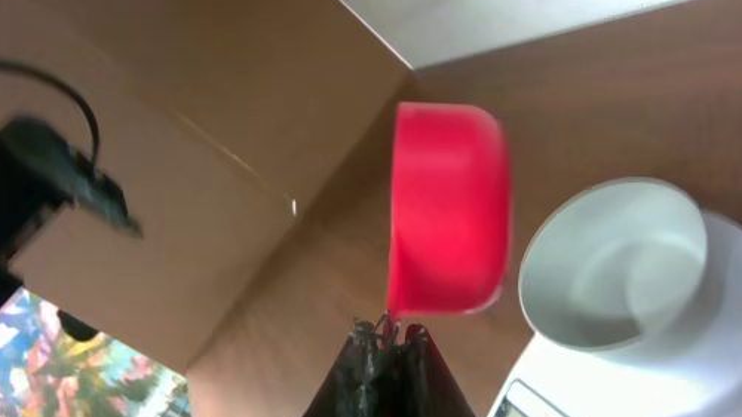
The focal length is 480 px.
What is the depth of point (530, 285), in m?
0.33
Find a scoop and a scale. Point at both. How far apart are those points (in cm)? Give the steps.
Scoop: at (450, 232), depth ≈ 9.3 cm
Scale: at (707, 388), depth ≈ 25.4 cm
Offset in the image plane ≈ 18.5 cm
Depth offset = 25.4 - 9.3 = 16.1 cm
Distance = sqrt(offset in the image plane^2 + depth offset^2) = sqrt(18.5^2 + 16.1^2) = 24.5 cm
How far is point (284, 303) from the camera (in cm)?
80.8
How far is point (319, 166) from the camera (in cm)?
105.1
